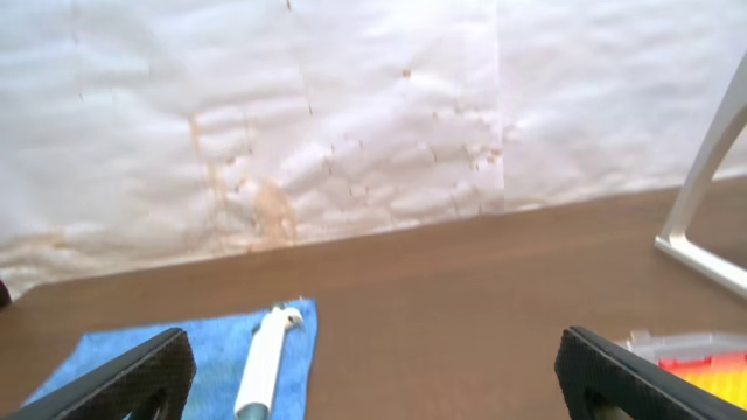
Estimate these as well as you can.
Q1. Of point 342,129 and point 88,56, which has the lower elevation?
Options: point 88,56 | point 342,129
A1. point 342,129

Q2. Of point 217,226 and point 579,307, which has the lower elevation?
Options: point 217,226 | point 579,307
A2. point 579,307

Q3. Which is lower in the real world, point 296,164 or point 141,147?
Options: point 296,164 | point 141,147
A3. point 296,164

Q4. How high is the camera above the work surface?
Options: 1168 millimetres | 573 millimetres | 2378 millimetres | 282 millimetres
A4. 282 millimetres

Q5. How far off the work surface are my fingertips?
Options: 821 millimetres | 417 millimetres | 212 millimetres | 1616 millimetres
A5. 212 millimetres

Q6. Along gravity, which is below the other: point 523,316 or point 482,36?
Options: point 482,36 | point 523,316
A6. point 523,316

